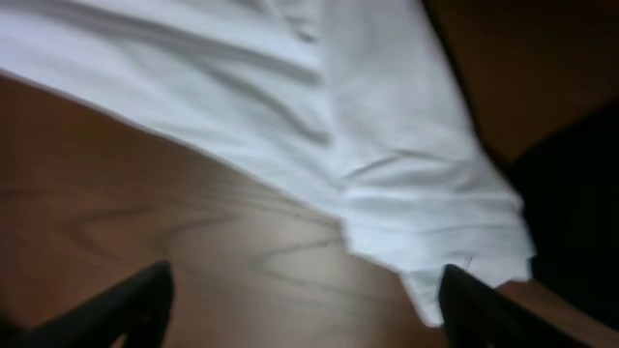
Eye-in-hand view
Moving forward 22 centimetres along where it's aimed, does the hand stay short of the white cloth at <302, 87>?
Nope
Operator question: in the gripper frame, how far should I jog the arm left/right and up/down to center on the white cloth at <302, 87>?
0.4 centimetres left, 3.2 centimetres up
